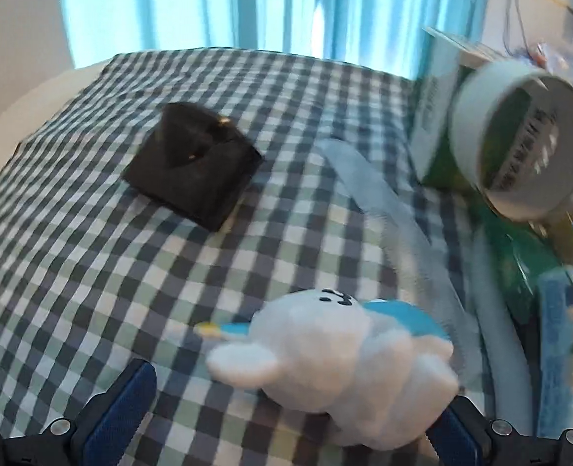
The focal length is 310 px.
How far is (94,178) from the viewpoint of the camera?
0.578 ft

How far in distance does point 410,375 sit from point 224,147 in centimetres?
12.1

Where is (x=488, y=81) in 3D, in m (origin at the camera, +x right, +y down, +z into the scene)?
(0.091, -0.073, 0.104)

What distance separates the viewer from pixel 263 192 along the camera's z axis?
16.4cm

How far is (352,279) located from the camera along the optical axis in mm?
129

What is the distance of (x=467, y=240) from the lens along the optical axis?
14.8 centimetres

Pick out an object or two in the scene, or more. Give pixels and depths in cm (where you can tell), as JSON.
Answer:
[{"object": "blue packet", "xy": [568, 348]}, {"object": "green carton", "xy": [435, 110], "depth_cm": 14.9}, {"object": "black box", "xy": [193, 169], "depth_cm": 13.7}, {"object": "white plush toy", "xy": [331, 362], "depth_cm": 7.2}, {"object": "tape roll", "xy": [524, 135]}]

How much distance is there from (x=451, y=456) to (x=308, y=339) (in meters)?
0.059

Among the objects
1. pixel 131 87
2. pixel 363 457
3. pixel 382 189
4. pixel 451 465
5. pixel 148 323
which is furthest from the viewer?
pixel 131 87

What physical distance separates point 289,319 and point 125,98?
275mm

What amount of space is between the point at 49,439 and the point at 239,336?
2.55 inches

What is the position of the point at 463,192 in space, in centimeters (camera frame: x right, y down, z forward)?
(11.3, -2.9, 17.0)

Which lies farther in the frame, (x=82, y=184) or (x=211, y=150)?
(x=82, y=184)

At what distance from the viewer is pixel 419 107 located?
174 mm

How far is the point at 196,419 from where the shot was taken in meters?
0.089

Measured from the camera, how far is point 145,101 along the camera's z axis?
23.5 cm

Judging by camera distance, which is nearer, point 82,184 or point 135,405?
point 135,405

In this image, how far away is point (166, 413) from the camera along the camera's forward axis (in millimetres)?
89
